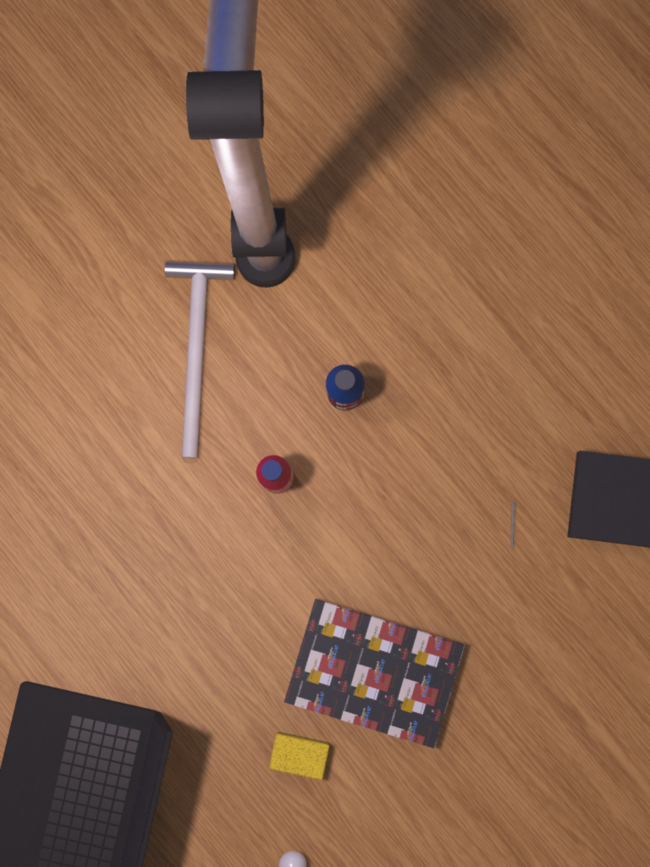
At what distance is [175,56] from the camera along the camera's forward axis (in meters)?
2.45

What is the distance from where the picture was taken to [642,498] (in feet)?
7.65

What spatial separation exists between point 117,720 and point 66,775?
0.12 meters

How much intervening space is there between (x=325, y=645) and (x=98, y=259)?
724mm

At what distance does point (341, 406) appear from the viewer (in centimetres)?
233.9

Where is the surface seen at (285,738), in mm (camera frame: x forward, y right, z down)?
(2310, -61, 475)

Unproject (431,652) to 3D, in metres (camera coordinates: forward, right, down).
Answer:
(2.320, 0.166, 0.342)

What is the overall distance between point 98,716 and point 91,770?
0.08 meters

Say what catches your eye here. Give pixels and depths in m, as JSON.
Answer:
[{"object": "laptop", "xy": [79, 780], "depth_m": 2.330}, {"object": "bottle", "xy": [274, 474], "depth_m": 2.212}]

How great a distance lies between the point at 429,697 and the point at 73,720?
0.56 meters

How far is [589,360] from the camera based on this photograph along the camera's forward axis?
2390 millimetres

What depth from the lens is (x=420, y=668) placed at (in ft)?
7.60

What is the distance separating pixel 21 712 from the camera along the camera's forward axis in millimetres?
2342

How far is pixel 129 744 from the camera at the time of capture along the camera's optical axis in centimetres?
233.4

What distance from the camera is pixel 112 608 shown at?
93.18 inches
